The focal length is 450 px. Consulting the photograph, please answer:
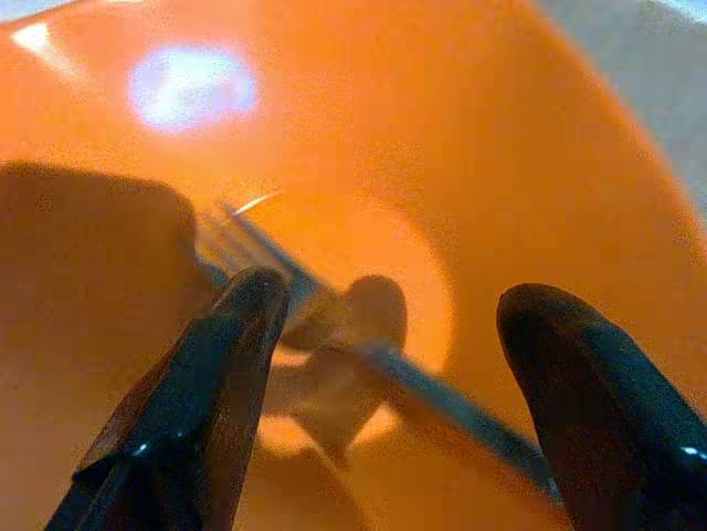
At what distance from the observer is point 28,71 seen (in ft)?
0.372

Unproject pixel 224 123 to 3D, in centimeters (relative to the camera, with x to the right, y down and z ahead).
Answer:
(-4.3, -4.5, 14.5)

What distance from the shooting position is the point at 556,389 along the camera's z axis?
7.9 cm

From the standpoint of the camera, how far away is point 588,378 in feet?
0.227

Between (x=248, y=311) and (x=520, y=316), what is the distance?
0.056 m

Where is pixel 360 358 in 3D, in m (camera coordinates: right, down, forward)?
(0.002, 0.031, 0.144)

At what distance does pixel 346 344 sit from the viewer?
0.475 feet

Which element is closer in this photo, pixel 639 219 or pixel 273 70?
pixel 639 219

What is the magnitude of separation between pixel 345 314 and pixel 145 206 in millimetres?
71

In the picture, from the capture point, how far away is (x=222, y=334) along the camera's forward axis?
0.072 meters

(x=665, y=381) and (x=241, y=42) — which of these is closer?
(x=665, y=381)

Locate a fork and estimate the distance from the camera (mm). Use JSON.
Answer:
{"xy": [333, 321], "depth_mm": 147}

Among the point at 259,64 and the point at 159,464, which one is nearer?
the point at 159,464

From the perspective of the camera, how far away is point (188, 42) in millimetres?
132

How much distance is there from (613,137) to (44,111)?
155 millimetres

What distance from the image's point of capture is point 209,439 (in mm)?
60

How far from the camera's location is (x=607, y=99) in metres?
0.129
